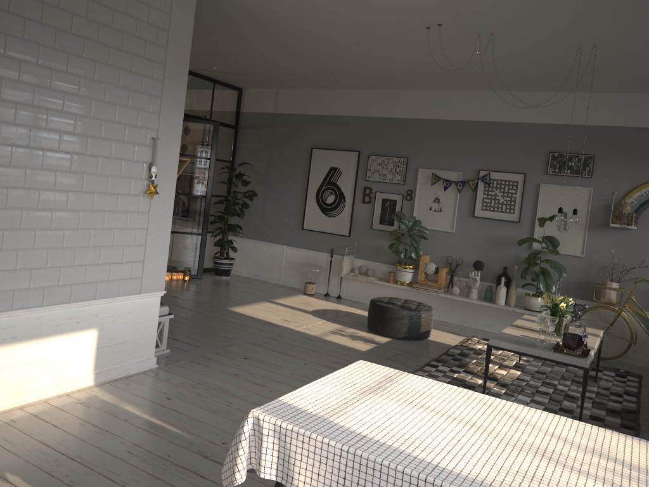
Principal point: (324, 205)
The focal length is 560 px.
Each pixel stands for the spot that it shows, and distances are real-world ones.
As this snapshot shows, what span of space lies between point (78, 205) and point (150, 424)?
56.2 inches

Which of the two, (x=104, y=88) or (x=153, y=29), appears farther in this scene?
(x=153, y=29)

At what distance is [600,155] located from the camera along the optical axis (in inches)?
255

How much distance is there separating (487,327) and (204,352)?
3.79m

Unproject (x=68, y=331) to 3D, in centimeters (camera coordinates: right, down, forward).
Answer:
(-167, 83, 366)

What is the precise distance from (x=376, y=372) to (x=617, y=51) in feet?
13.1

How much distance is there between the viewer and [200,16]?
5.27 meters

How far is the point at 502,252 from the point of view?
22.9ft

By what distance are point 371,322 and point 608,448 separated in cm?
444

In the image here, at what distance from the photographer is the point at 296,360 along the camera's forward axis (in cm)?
491

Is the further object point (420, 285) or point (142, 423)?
point (420, 285)

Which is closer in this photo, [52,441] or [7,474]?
[7,474]

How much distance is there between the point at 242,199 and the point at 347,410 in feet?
22.4

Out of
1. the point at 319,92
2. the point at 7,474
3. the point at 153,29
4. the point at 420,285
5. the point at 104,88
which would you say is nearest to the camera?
the point at 7,474

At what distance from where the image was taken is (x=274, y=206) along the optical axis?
28.7 feet

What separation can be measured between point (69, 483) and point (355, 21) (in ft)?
13.0

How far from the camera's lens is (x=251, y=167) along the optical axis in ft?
29.5

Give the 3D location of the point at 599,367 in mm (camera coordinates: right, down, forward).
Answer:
(2840, 1673, 5783)

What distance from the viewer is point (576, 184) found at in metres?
6.58

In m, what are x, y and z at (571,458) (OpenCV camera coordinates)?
(0.76, 0.77, 1.72)

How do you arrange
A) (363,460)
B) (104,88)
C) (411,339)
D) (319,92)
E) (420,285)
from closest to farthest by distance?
(363,460) → (104,88) → (411,339) → (420,285) → (319,92)

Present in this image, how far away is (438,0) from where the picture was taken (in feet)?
13.6

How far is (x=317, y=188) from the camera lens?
8332mm
